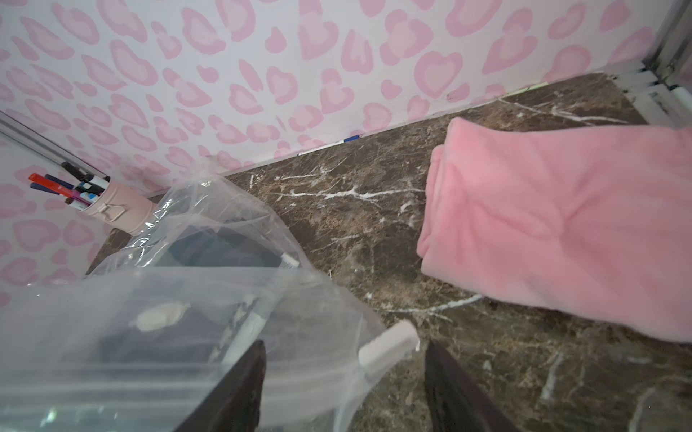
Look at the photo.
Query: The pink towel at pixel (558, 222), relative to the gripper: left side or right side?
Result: Right
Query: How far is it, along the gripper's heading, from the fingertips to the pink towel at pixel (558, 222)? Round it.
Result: 16 centimetres
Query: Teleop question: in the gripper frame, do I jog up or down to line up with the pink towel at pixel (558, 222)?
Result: Down
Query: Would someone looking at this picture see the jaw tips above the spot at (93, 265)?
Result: No
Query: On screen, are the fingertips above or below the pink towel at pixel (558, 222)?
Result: Below
